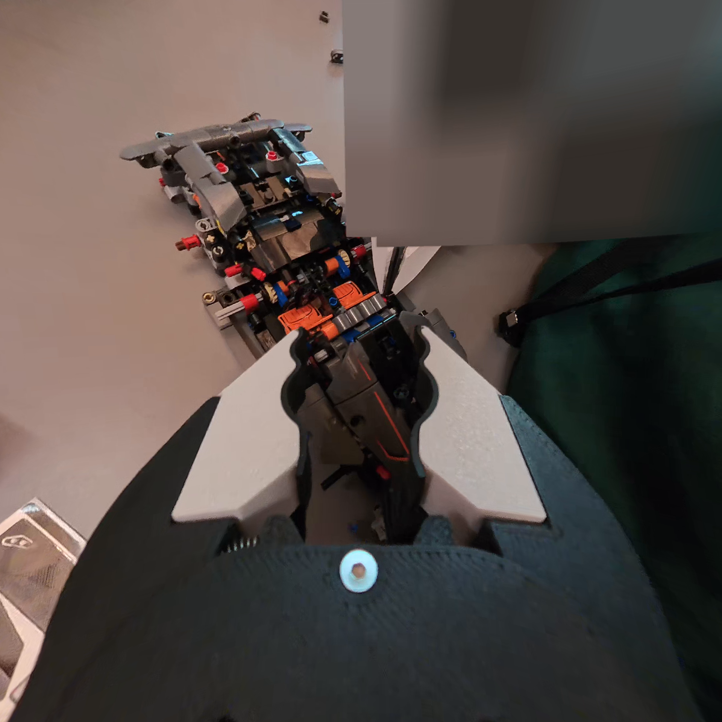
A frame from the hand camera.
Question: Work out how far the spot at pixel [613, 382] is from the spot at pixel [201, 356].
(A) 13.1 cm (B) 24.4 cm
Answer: B

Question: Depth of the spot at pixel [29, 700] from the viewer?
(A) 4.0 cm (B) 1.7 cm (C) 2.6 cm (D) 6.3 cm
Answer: A

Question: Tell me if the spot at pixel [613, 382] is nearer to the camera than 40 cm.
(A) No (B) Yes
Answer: B

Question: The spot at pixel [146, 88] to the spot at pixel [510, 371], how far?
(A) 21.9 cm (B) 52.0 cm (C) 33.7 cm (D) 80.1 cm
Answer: C

